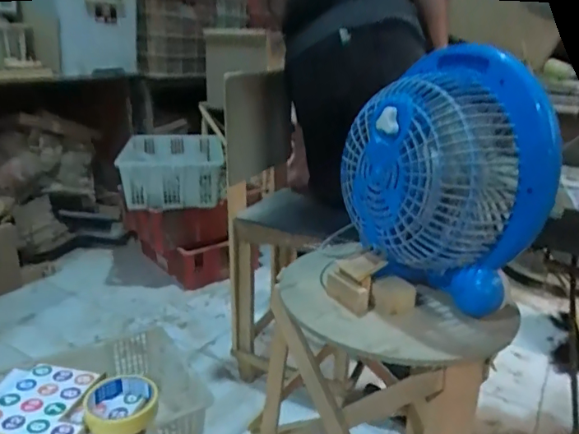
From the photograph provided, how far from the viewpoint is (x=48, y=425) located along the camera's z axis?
1.935ft

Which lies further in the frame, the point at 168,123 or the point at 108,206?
the point at 168,123

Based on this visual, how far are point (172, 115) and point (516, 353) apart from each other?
6.382 feet

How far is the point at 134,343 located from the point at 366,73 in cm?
93.6

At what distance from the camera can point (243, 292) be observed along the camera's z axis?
4.300 ft

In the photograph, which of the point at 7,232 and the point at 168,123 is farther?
the point at 168,123

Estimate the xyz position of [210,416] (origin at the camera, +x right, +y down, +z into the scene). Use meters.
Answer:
(-0.202, 0.508, 1.242)

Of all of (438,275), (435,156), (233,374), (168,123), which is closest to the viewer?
(435,156)

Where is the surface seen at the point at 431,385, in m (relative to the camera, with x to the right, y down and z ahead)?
(0.134, 0.159, 0.459)

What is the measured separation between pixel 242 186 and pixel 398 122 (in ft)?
2.458

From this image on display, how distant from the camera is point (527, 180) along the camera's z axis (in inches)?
17.65

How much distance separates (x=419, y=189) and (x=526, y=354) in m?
1.341

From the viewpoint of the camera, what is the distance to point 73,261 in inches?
77.60

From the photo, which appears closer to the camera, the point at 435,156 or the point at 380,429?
the point at 435,156

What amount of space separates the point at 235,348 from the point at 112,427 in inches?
31.34

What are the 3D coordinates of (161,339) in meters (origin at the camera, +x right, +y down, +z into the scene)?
(-0.358, 0.342, 1.366)

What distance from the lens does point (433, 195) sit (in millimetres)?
461

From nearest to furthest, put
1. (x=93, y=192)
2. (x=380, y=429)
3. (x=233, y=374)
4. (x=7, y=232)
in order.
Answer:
(x=380, y=429) → (x=233, y=374) → (x=7, y=232) → (x=93, y=192)

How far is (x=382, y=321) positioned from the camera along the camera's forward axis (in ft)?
1.628

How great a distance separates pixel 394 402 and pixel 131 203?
4.532 ft

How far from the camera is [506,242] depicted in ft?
1.534

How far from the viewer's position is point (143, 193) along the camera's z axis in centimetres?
164.0

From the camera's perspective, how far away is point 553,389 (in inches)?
55.88
